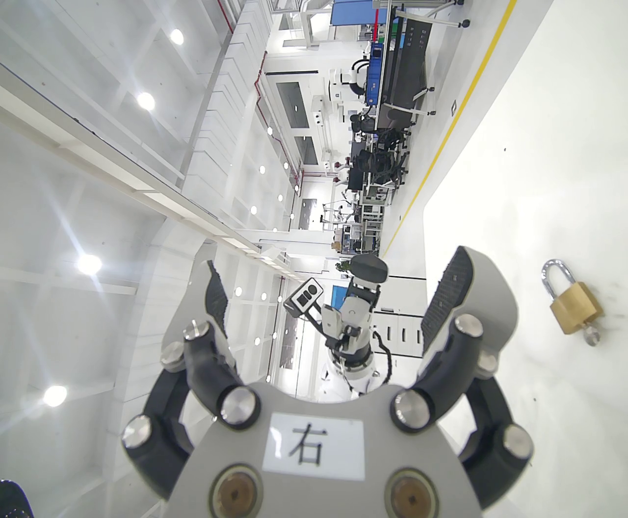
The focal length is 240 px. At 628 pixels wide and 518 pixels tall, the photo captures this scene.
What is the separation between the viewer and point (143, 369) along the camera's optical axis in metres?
3.51

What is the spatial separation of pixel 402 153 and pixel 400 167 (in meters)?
0.35

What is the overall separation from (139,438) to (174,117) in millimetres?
5401

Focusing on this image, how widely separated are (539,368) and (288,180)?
7934 millimetres

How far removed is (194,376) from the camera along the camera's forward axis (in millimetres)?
81

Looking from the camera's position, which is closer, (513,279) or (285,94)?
(513,279)

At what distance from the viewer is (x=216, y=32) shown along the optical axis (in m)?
4.46

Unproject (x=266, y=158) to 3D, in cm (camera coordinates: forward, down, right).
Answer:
(674.8, -256.1, -148.3)

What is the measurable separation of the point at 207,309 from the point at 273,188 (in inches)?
296.46

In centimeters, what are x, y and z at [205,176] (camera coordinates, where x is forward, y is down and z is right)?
(433.8, -132.1, -211.4)

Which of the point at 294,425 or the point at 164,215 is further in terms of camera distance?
the point at 164,215

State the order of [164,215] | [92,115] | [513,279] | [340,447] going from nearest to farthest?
[340,447] → [513,279] → [92,115] → [164,215]

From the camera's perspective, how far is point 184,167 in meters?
4.18

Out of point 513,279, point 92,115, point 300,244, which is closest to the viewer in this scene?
point 513,279

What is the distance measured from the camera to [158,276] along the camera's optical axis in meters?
3.72

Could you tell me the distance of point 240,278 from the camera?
6.14 m

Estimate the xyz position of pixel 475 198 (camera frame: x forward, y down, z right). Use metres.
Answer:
(0.452, -0.093, 0.309)

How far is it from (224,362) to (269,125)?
7.50 m

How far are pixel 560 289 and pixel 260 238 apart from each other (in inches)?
235.40

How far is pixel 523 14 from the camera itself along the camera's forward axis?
51.81 inches

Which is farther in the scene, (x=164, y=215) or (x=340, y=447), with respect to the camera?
(x=164, y=215)

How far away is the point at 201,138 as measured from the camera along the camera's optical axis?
13.918 ft

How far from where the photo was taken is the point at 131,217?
3.56 metres
